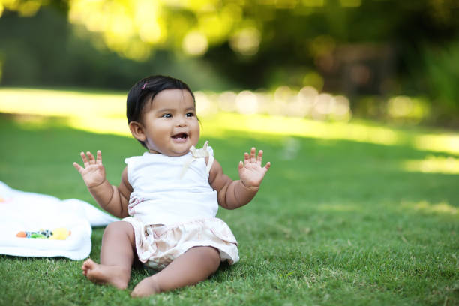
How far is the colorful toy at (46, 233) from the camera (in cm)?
237.5
